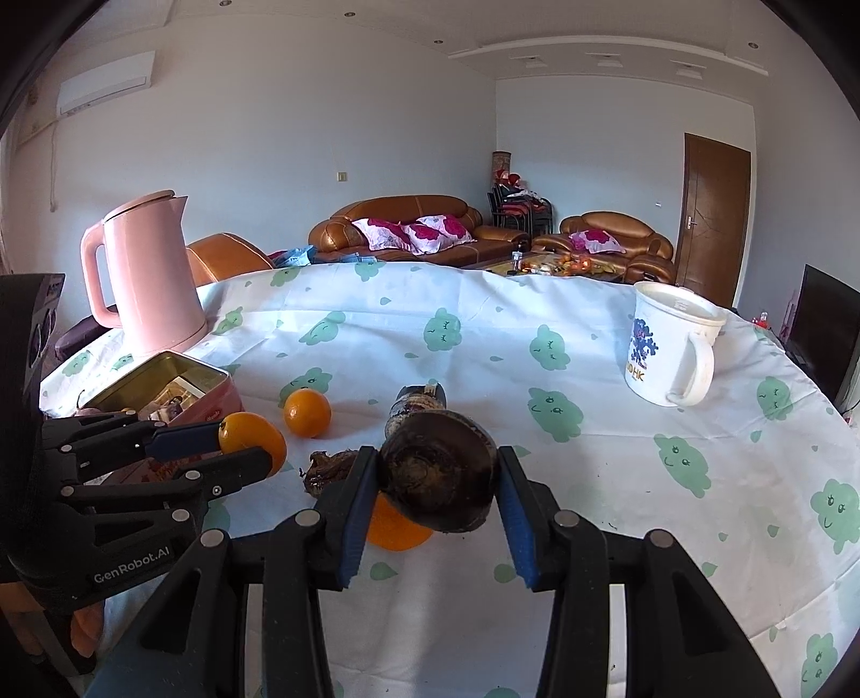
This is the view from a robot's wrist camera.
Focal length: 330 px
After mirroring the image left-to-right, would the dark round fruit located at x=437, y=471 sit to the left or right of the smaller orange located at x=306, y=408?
Left.

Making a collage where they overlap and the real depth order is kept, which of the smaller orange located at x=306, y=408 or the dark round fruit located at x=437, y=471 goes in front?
The dark round fruit.

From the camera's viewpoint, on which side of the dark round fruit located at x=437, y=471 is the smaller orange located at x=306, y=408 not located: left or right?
Right.

